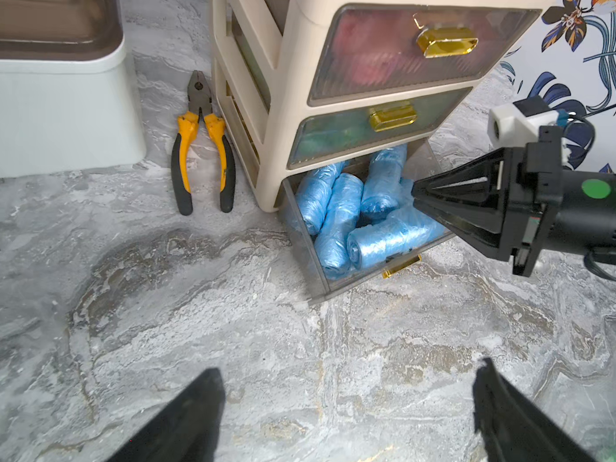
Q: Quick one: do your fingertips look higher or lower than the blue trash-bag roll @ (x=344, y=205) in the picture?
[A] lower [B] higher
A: [A]
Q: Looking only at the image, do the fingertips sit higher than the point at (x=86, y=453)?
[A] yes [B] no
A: [A]
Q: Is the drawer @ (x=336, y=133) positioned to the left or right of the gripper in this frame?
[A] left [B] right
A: [A]
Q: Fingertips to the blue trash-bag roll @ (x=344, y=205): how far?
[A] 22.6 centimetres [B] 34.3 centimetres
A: [A]
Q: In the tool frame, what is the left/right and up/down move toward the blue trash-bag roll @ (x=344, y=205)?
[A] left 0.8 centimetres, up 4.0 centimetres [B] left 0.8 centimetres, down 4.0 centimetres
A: [B]
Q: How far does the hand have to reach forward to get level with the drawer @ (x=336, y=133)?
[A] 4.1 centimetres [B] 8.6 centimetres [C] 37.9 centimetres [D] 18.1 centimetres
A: [D]
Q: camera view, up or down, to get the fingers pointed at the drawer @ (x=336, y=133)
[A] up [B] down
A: [A]
